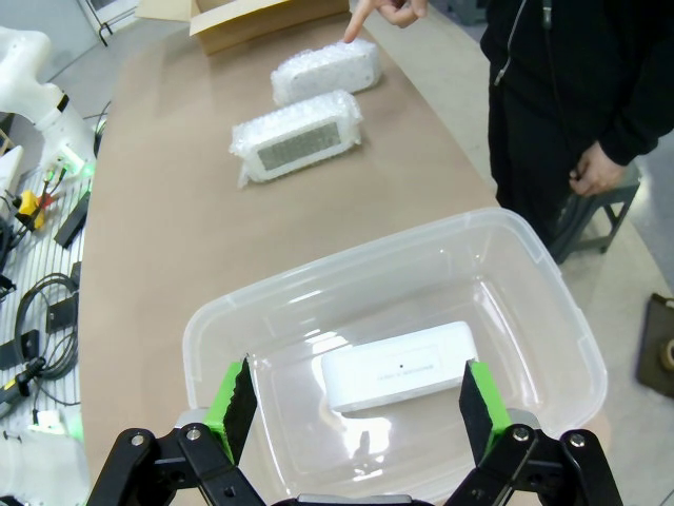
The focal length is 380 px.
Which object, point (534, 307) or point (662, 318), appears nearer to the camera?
point (534, 307)

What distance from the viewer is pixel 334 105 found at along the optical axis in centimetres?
45.8

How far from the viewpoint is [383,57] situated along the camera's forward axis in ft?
2.06

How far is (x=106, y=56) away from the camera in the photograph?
9.570 ft

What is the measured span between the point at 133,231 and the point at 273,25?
21.27 inches

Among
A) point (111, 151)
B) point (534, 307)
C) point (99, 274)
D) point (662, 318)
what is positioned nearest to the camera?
point (534, 307)

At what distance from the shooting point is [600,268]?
1303mm

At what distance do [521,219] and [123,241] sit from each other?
526mm

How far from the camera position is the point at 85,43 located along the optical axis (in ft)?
10.12

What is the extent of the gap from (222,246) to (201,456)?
417 mm

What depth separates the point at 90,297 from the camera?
47.8cm

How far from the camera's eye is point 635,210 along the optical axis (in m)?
1.39

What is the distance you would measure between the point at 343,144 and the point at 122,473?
48.2cm

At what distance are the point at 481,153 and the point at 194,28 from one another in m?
1.38

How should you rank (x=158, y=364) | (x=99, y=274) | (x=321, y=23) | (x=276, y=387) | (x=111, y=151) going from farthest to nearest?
(x=321, y=23) > (x=111, y=151) > (x=99, y=274) > (x=158, y=364) > (x=276, y=387)

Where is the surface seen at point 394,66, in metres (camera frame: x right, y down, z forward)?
(0.101, -0.345, 0.609)

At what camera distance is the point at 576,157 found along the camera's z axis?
0.55 meters

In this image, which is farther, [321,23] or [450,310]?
[321,23]

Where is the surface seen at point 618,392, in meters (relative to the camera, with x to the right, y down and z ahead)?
(1.035, 0.476, 1.078)

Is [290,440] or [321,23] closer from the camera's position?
[290,440]

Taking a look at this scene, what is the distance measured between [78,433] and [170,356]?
341mm

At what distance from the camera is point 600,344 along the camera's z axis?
1174mm

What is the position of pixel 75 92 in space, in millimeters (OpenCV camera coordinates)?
(-2406, -1569, 2677)
